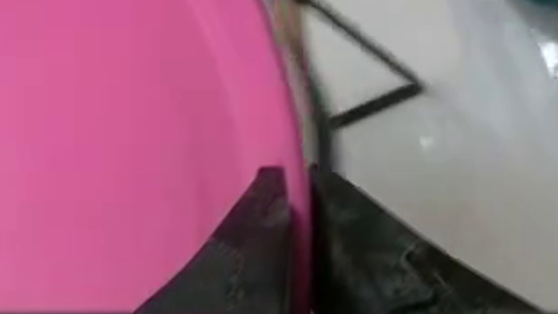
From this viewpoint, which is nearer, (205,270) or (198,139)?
(205,270)

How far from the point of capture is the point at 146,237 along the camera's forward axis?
135 mm

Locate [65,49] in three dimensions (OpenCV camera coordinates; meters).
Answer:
(-0.054, -0.027, 0.141)

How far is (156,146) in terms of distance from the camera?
13.2 centimetres

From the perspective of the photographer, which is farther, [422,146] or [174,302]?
[422,146]

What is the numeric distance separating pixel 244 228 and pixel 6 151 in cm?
10.3

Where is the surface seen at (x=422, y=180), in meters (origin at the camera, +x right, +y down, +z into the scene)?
(0.092, 0.014, 0.385)

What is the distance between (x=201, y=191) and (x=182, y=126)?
1.5 centimetres

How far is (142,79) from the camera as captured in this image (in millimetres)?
132

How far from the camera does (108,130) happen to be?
13.9cm

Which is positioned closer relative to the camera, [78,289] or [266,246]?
[266,246]

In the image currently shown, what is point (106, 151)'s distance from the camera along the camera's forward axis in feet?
0.457

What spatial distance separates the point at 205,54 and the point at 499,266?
0.275 metres

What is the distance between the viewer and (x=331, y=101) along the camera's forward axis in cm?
44.8

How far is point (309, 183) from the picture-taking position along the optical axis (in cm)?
9.7

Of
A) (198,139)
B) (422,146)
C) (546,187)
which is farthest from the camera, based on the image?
(422,146)

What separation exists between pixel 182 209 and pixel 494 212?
0.266 metres

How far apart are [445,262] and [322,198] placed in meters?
0.025

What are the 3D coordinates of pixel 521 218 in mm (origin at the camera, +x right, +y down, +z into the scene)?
(136, 34, 340)

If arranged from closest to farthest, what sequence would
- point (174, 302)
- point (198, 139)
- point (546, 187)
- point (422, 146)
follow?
point (174, 302)
point (198, 139)
point (546, 187)
point (422, 146)

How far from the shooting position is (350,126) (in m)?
0.433

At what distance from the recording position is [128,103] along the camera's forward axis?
0.443 ft

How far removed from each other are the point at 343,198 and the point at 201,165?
45mm
